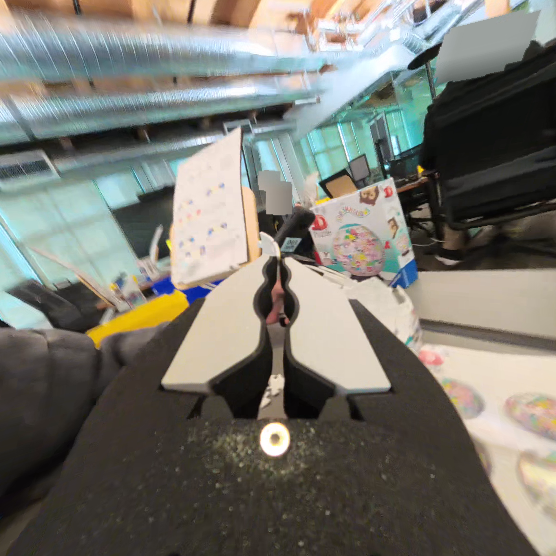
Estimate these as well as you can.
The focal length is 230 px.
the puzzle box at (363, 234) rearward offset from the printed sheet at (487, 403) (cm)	24.5
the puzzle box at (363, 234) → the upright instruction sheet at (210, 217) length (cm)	43.9
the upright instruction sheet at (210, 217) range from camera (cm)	67.8
